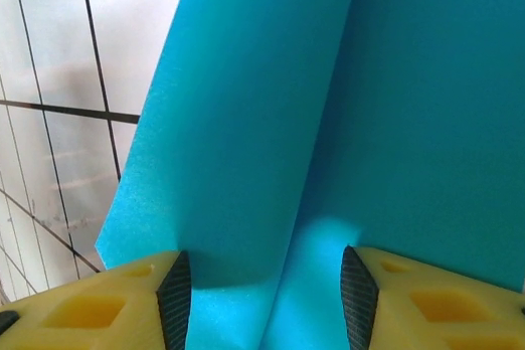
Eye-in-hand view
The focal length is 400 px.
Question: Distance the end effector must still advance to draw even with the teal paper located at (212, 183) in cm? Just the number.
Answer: 0.9

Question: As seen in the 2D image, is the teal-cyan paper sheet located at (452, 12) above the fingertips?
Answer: yes

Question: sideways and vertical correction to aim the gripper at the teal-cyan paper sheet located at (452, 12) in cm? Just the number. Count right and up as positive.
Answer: (3.1, 5.9)

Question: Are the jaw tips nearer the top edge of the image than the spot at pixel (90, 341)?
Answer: yes

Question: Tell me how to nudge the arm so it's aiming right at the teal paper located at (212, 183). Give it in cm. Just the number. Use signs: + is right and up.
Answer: (-1.3, 1.8)

